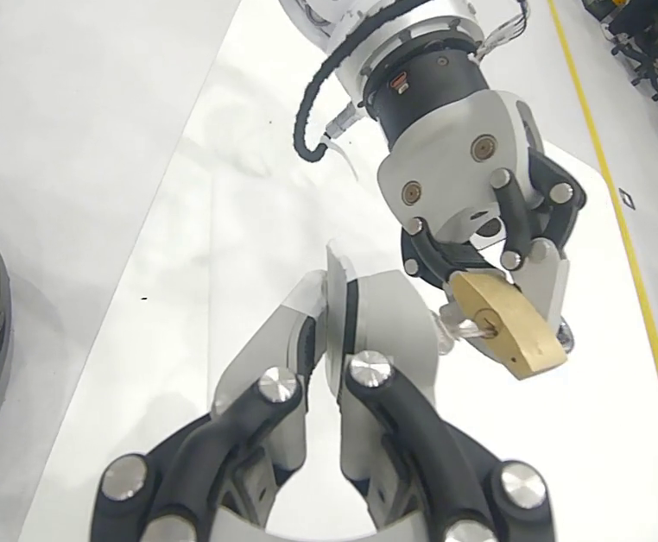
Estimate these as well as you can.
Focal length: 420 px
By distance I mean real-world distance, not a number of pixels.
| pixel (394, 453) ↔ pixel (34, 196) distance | 40.5 inches |
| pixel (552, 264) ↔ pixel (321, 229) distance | 8.2 inches |
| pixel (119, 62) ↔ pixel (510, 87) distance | 76.5 inches |
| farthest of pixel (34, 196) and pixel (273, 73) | pixel (34, 196) |
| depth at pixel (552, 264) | 7.0 inches |
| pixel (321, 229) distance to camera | 14.1 inches |
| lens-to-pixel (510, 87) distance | 86.7 inches |
